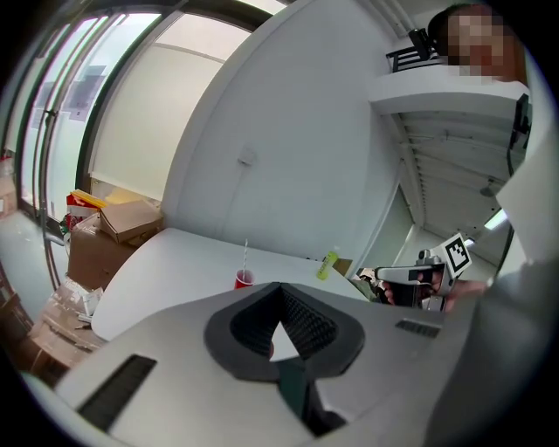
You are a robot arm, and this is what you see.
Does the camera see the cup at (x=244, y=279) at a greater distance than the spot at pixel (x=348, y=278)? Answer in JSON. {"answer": false}
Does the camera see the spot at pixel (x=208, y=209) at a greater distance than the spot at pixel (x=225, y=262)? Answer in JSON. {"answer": true}
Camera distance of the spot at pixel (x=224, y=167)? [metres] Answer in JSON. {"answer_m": 0.655}
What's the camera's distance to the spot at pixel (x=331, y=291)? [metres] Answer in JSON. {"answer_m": 0.640}
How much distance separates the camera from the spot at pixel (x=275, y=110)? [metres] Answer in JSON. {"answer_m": 0.644}
